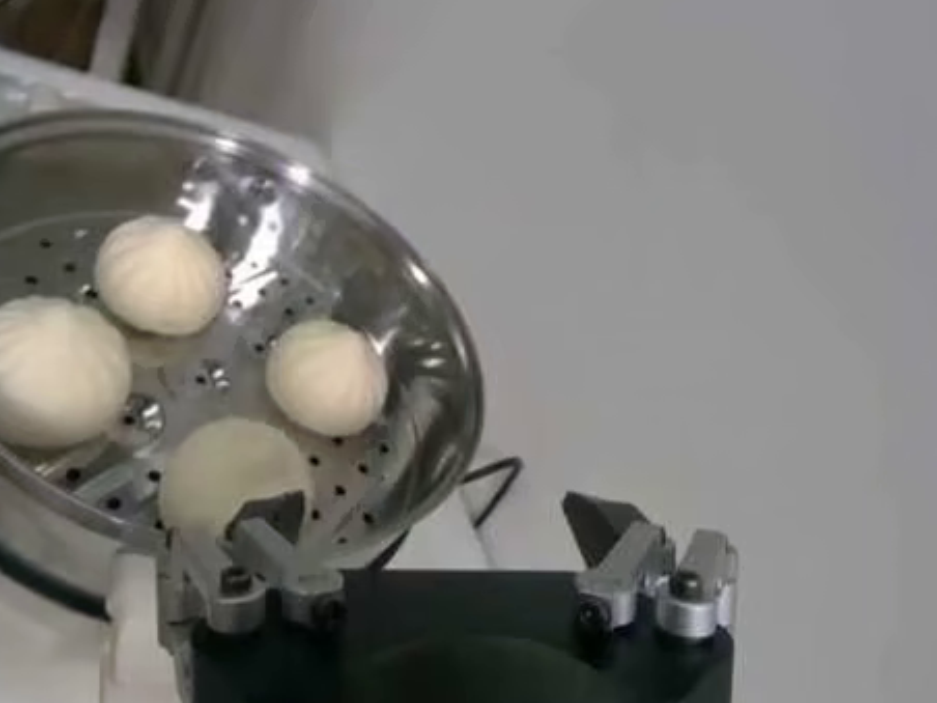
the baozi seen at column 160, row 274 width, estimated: 7.4 cm
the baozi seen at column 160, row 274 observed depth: 38.5 cm
